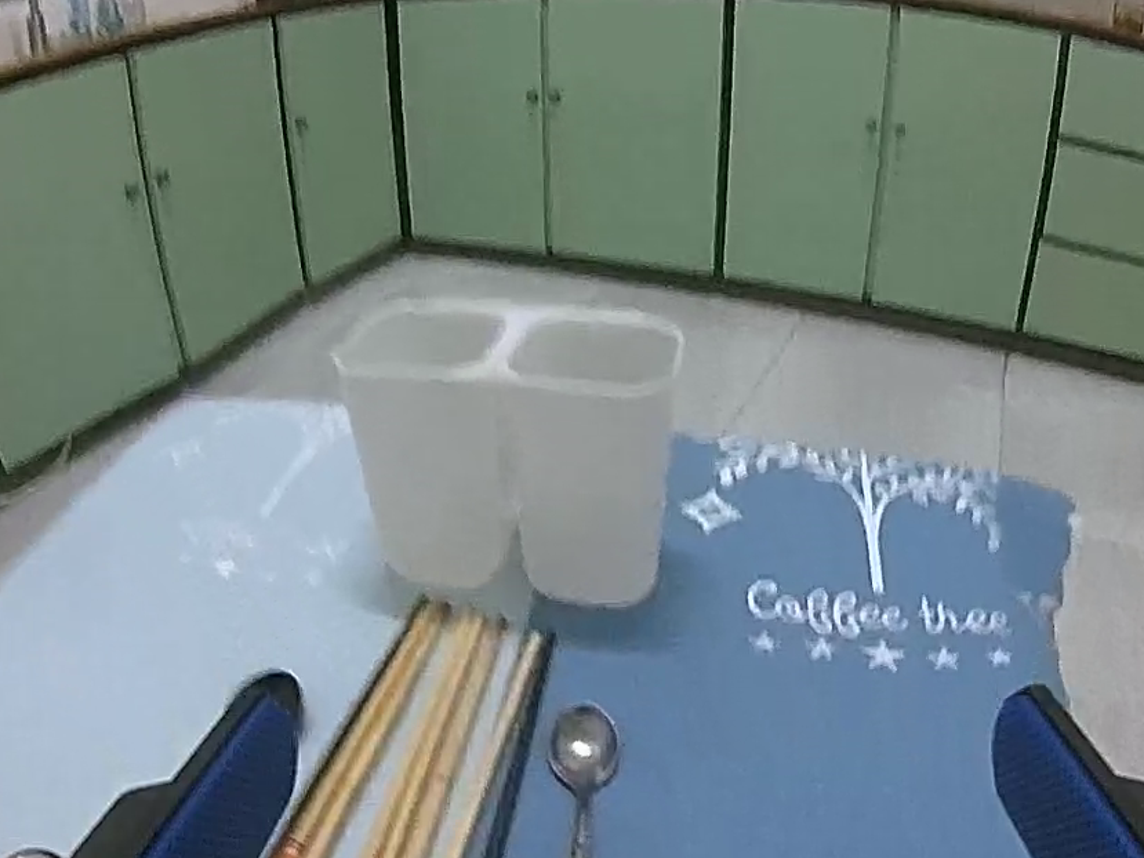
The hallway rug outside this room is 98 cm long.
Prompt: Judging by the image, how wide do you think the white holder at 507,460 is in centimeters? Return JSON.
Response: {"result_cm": 14.4}

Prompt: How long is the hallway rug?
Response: 98 cm long.

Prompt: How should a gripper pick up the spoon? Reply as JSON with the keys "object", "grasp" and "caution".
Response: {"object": "metal spoon", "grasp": "close the fingers across the thin handle and lift gently", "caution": "avoid bumping the sticks lying beside it"}

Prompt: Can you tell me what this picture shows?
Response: A gripper's two blue and black fingers reach over a blue mat with a white two-compartment holder, several thin sticks and a metal spoon, in front of green cabinets.

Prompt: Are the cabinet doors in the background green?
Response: Yes, the cabinet doors are green.

